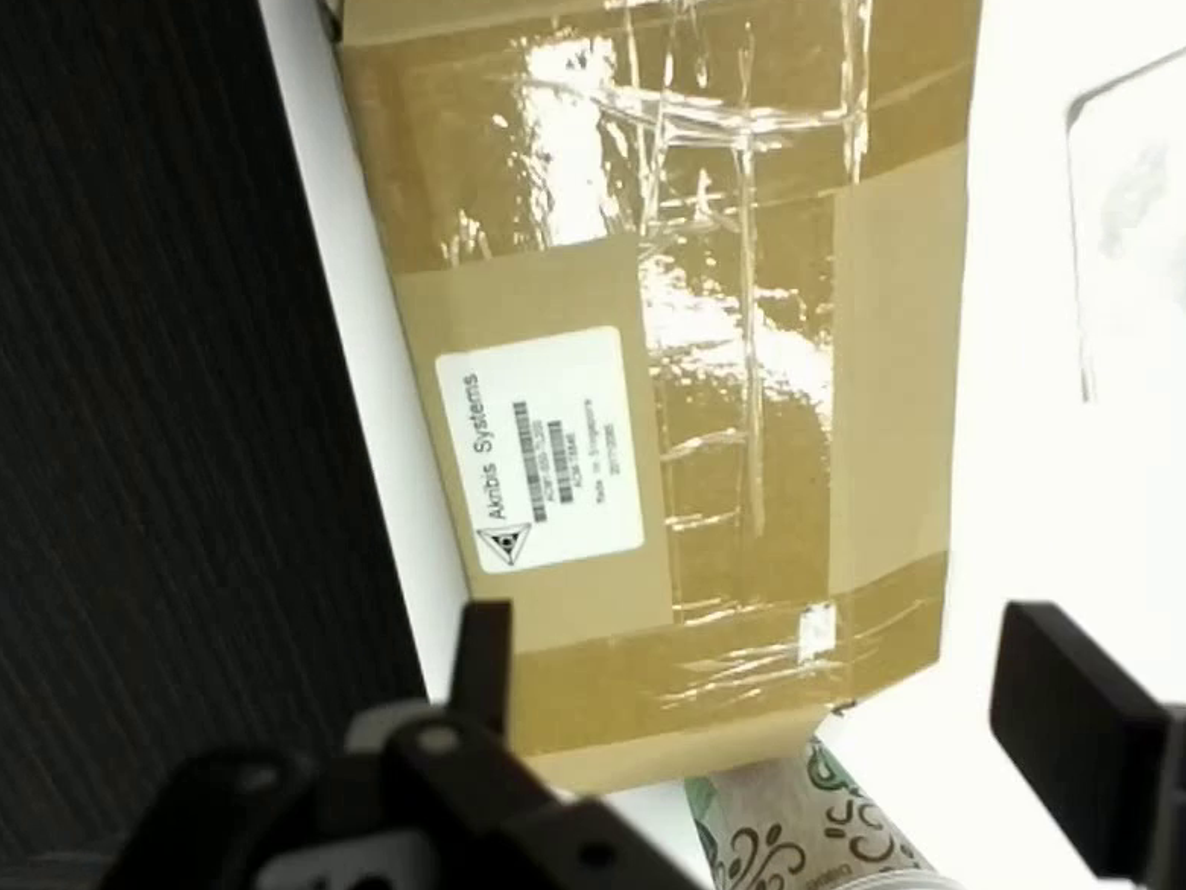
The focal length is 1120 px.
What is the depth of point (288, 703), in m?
1.482
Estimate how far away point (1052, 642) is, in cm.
14.5
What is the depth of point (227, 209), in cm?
110.7
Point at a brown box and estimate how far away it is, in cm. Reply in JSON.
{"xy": [663, 155], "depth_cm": 27.8}
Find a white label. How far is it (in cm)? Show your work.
Position in the image: (534, 391)
Endpoints: (459, 467), (631, 435)
Apparent size = √((631 − 459)² + (467 − 435)²) = 175 px
Physical size ≈ 5.2 cm
Distance from the camera = focal length × physical size ÷ apparent size = 1120 × 5.2 ÷ 175 = 33.3 cm
